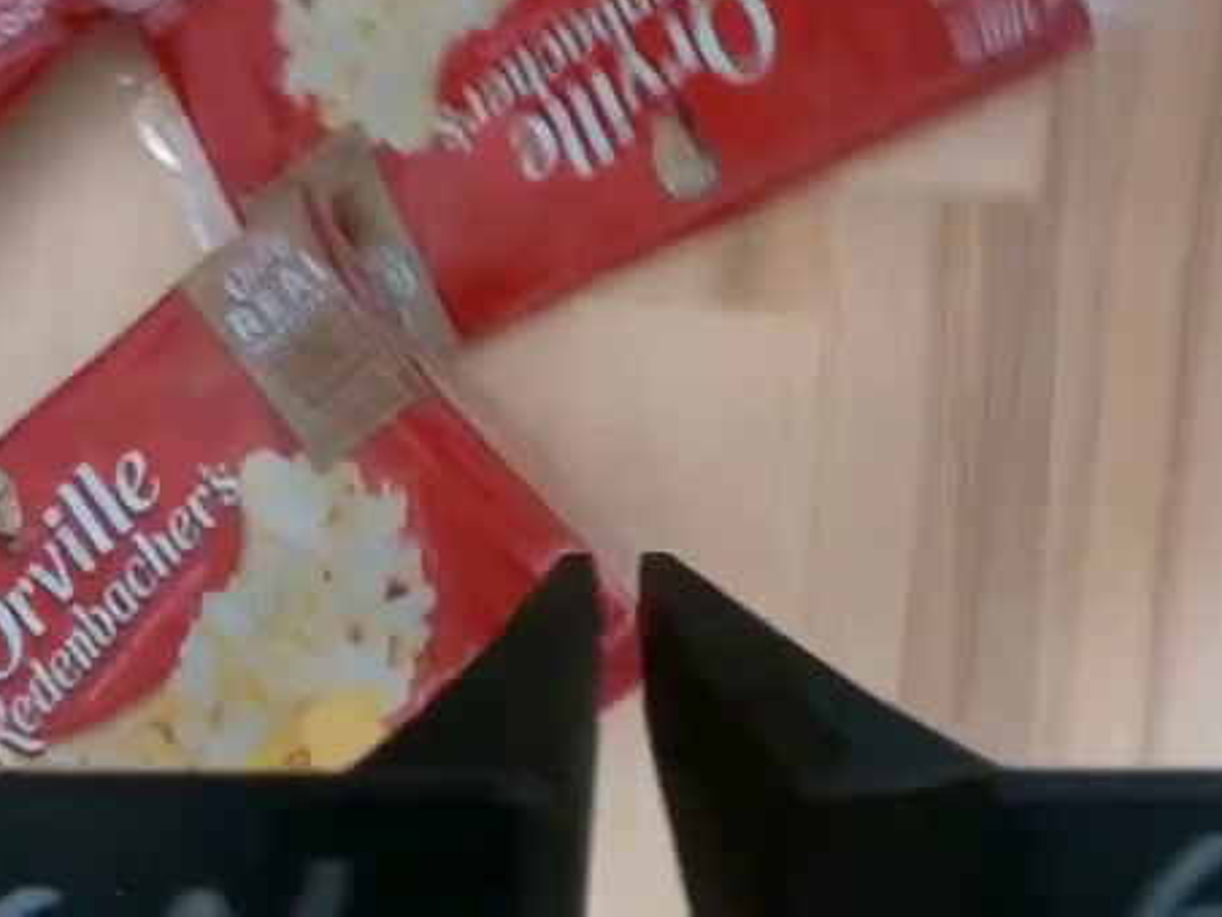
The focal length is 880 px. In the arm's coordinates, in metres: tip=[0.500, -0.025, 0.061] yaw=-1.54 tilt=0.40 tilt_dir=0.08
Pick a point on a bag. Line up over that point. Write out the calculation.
Bag: pixel (171, 618)
Where the gripper would land: (604, 543)
Offset right in the picture ≈ -0.079 m
Offset up in the picture ≈ -0.013 m
Picture right, in the arm's axes = (cos(yaw), sin(yaw)) = (cos(-1.54), sin(-1.54)) = (0.031, -1.000)
Picture up, in the arm's axes = (-sin(yaw), cos(yaw)) = (1.000, 0.031)
Move = offset right × picture right + offset up × picture up = -0.079 × (0.031, -1.000) + (-0.013) × (1.000, 0.031) = (-0.015, 0.079) m
Goal = tip + move = (0.500, -0.025) + (-0.015, 0.079) = (0.485, 0.054) m
Length of the move = √((-0.015)² + 0.079²) = 0.080 m
Lined up to begin with (within 0.02 m)? 0.080 ≥ 0.02, so no
